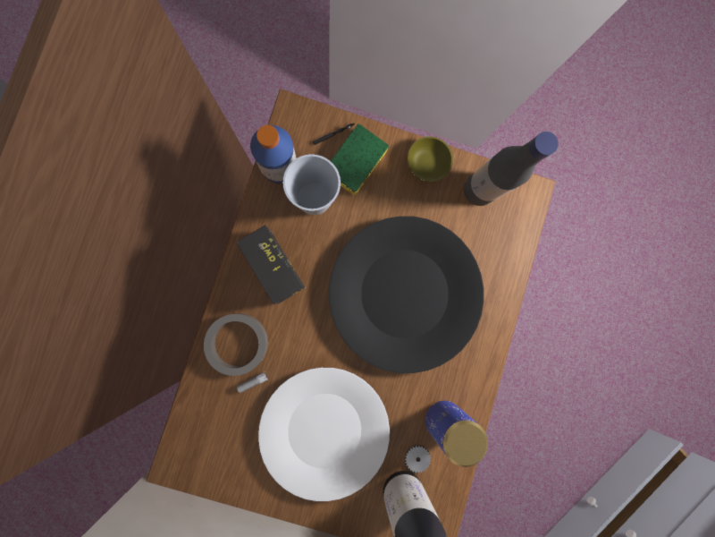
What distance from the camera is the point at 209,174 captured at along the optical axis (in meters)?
1.02

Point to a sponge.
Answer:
(358, 157)

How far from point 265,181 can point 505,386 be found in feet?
3.65

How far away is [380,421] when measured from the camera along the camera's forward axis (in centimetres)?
69.8

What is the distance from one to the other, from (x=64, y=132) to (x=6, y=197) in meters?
0.11

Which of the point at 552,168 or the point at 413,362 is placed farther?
the point at 552,168

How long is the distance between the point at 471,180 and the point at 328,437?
495mm

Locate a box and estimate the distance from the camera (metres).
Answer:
(270, 265), 0.649 metres

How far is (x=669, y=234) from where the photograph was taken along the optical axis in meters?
1.50

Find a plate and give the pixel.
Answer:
(406, 294)

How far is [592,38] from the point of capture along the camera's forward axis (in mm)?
1530

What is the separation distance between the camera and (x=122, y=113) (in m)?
0.61

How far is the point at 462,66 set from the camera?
105.2 cm

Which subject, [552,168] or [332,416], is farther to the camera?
[552,168]

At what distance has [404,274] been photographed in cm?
72.8

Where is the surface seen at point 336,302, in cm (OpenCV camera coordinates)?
(-3.5, 5.6, 70.1)

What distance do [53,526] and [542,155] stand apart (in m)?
1.69

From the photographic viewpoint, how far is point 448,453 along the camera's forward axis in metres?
0.60

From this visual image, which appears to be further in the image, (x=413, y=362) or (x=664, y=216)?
(x=664, y=216)

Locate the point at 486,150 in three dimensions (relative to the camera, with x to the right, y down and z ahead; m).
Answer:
(0.455, -0.414, 1.475)
